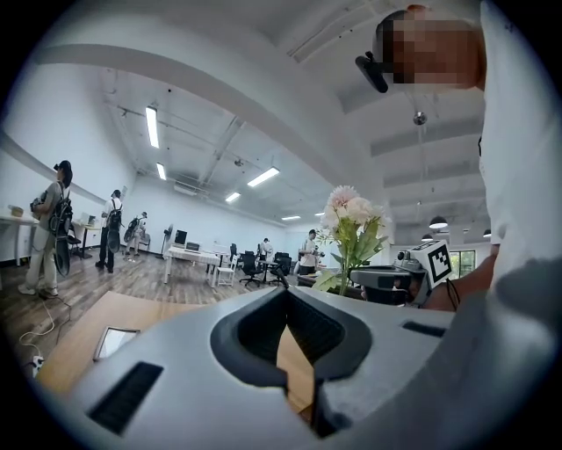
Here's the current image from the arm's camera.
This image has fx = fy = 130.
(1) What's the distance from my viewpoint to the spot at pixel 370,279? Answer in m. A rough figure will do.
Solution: Roughly 0.19 m from the viewpoint.
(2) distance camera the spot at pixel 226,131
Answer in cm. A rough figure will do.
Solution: 229 cm from the camera.
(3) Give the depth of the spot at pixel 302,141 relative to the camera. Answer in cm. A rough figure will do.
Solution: Approximately 104 cm.
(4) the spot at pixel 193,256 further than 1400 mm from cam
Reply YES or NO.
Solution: YES
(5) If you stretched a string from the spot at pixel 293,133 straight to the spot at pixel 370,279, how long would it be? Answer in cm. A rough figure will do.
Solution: About 115 cm apart.
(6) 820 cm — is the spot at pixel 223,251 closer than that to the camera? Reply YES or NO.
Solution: YES
